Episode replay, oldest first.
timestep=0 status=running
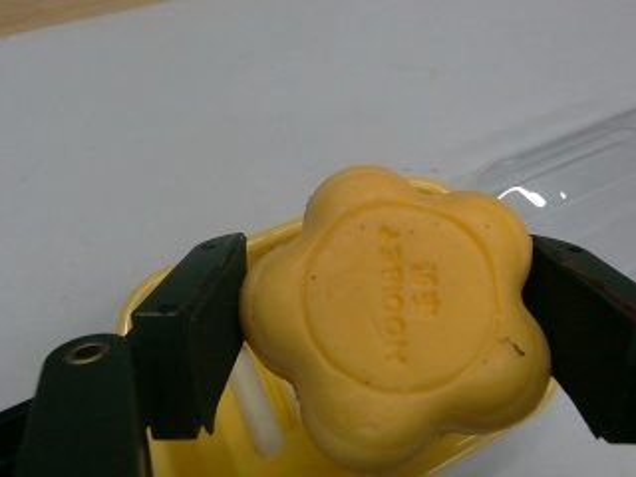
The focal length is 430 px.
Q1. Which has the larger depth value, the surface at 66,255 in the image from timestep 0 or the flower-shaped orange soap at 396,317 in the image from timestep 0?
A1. the surface at 66,255 in the image from timestep 0

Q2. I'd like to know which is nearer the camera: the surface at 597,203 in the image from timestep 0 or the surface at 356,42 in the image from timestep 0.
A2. the surface at 597,203 in the image from timestep 0

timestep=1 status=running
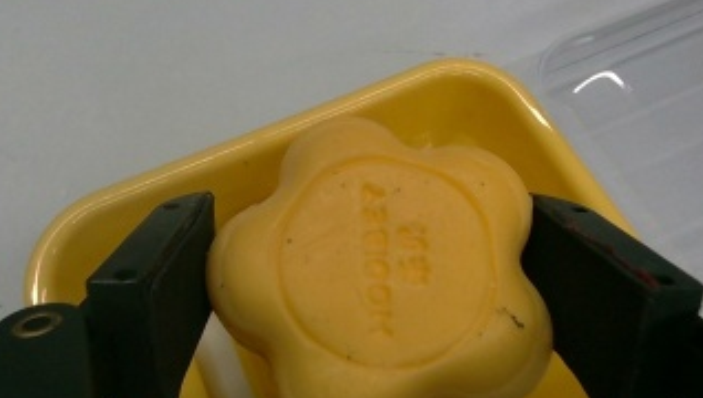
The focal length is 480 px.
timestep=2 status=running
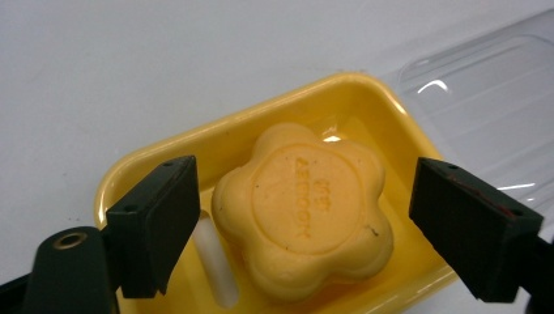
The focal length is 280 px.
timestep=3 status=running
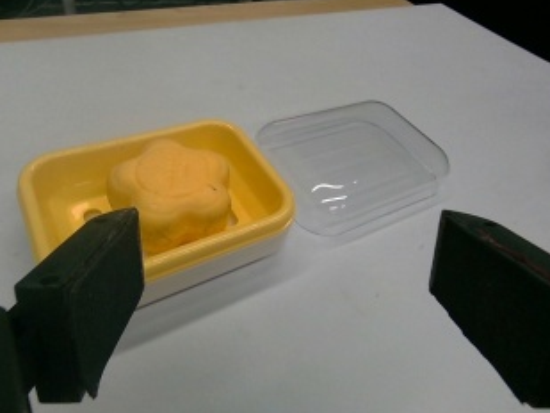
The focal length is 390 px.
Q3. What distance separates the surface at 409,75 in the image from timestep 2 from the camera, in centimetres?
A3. 17.2 cm

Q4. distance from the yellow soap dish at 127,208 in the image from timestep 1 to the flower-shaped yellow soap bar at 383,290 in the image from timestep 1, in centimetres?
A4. 6.8 cm

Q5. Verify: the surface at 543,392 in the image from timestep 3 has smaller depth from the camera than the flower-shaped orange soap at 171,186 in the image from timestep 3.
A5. yes

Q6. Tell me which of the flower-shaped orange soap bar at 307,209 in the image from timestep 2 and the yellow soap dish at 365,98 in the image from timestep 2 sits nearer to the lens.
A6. the flower-shaped orange soap bar

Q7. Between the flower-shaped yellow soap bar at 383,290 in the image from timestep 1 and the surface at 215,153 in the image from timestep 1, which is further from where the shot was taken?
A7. the surface at 215,153 in the image from timestep 1

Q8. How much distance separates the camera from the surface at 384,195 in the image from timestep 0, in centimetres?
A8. 8.0 cm

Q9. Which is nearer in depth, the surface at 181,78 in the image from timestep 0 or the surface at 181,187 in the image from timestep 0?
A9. the surface at 181,187 in the image from timestep 0

